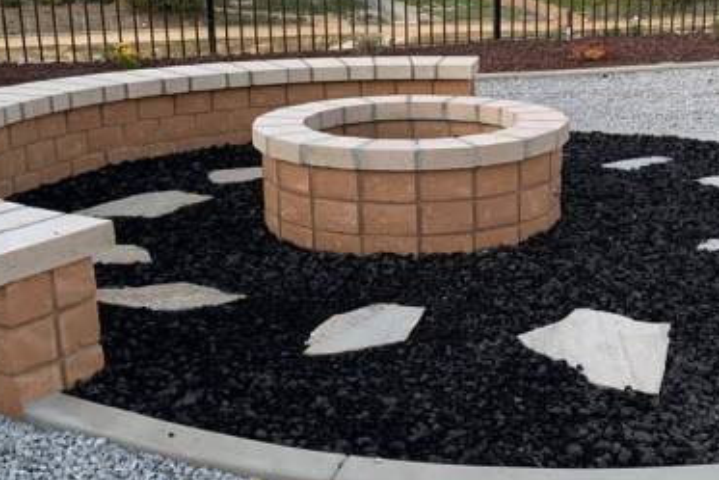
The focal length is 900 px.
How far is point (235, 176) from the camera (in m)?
5.086
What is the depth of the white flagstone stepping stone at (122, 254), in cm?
392.8
